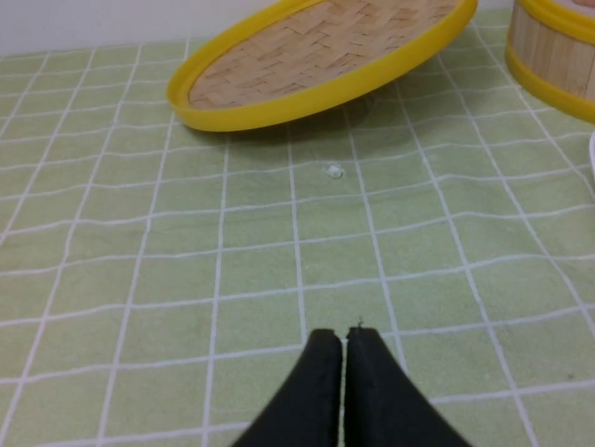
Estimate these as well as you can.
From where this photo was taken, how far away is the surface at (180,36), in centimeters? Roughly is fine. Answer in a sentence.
From the lens, the surface at (180,36) is about 61 centimeters away.

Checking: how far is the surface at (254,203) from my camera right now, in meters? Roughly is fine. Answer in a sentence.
Along the camera's viewing axis, the surface at (254,203) is 0.38 meters out.

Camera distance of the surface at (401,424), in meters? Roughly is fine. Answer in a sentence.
The surface at (401,424) has a depth from the camera of 0.08 meters.

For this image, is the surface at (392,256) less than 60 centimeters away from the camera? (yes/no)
yes

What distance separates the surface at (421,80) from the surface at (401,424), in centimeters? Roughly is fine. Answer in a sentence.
In the real scene, the surface at (421,80) and the surface at (401,424) are separated by 44 centimeters, point to point.

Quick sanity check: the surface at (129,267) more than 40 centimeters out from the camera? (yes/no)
no

